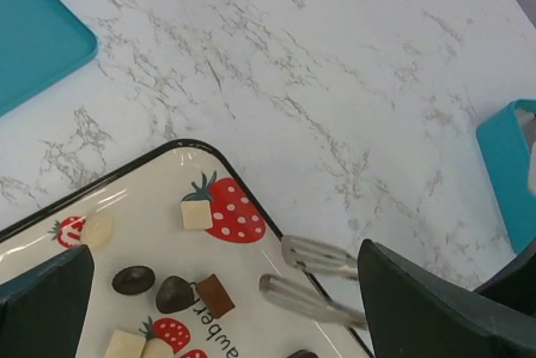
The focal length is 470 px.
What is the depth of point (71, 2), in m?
0.521
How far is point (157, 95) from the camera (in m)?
0.500
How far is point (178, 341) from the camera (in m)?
0.408
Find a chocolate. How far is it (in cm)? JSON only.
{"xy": [212, 292], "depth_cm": 41.4}
